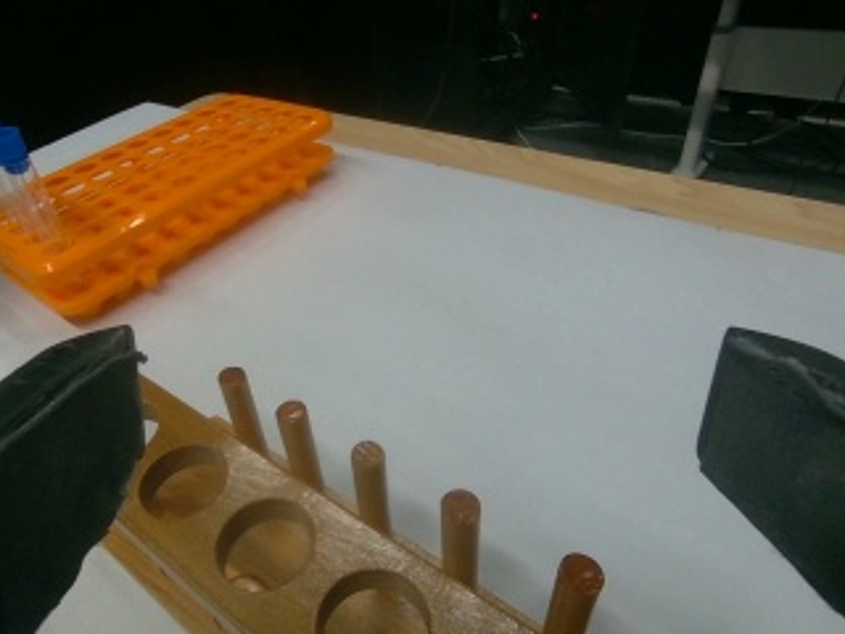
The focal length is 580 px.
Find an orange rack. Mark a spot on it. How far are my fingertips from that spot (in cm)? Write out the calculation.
Where the fingertips would meet: at (406, 349), depth ~ 11.2 cm
Orange rack: at (162, 194), depth ~ 36.6 cm
Forward = object depth - fingertip depth = 36.6 - 11.2 = 25.4 cm
Right of the fingertips ~ -13.6 cm
Down from the fingertips ~ -8.4 cm
Straight-line distance = sqrt(forward**2 + right**2 + down**2) = sqrt(25.4**2 + (-13.6)**2 + (-8.4)**2) = 30.0 cm
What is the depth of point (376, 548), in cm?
12.7
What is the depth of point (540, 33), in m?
1.92
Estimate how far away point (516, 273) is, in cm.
33.7
